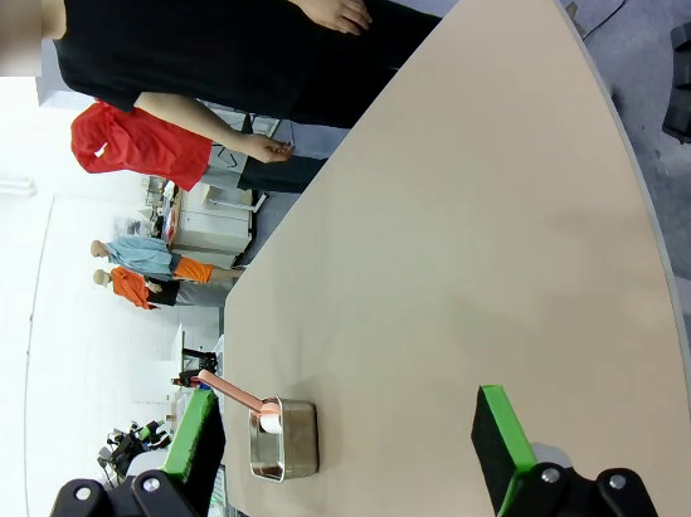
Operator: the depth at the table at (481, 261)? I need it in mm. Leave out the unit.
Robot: 365
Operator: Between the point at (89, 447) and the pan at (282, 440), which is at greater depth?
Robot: point at (89, 447)
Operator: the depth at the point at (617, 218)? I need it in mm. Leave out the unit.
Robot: 252
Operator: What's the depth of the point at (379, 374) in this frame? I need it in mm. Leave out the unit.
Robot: 489
